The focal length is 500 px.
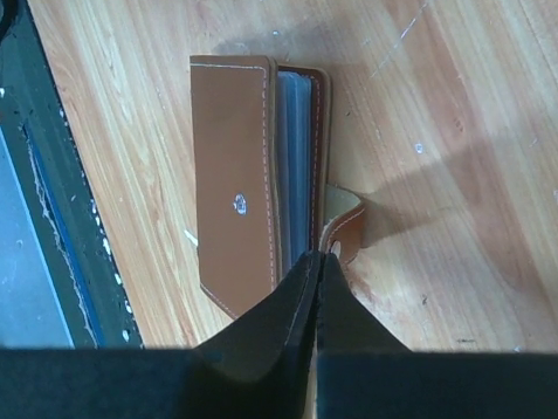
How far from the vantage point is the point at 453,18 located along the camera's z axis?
13.9cm

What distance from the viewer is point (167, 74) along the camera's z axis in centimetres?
25.5

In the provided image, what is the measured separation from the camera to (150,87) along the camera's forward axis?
0.270 meters

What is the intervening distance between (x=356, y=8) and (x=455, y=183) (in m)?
0.067

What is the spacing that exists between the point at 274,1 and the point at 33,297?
15.91 inches

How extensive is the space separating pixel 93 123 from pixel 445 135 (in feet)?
0.812

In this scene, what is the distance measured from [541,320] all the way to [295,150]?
94 millimetres

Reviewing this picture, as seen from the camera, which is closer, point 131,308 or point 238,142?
point 238,142

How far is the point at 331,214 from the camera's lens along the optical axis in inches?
7.21

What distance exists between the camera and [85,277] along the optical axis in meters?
0.394

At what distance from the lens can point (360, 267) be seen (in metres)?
0.187

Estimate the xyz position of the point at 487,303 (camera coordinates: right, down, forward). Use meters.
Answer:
(0.065, 0.029, 0.151)

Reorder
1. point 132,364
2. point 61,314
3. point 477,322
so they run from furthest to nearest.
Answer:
point 61,314 → point 477,322 → point 132,364

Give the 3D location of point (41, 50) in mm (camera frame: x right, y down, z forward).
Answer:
(-164, -111, 369)

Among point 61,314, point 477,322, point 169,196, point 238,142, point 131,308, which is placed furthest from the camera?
point 61,314

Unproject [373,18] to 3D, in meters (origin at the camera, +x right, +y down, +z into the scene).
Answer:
(0.031, -0.062, 0.159)

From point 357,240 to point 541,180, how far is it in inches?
2.77

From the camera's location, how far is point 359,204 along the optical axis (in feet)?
0.590

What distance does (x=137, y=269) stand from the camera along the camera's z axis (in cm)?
32.8

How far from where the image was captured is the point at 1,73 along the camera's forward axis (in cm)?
42.2

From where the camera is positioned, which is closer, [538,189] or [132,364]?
[132,364]

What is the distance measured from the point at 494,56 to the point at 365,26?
1.84 inches

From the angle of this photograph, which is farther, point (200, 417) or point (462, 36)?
point (462, 36)
